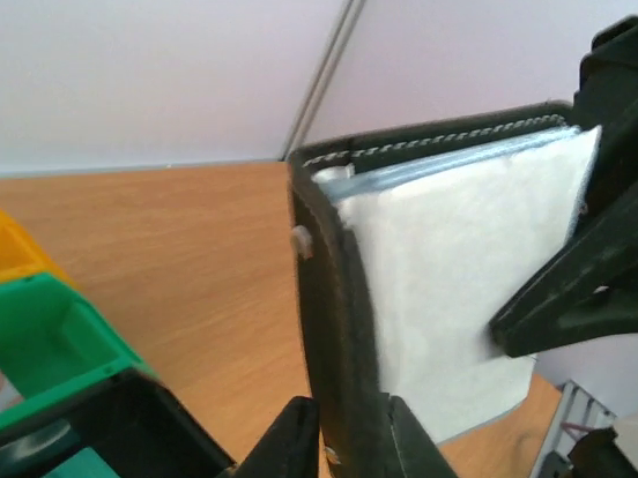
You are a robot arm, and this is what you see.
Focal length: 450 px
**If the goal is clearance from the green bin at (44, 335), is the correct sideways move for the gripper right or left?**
right

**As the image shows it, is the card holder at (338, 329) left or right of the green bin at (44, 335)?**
right

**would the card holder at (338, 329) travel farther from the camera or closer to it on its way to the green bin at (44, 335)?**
farther

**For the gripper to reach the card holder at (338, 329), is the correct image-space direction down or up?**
up

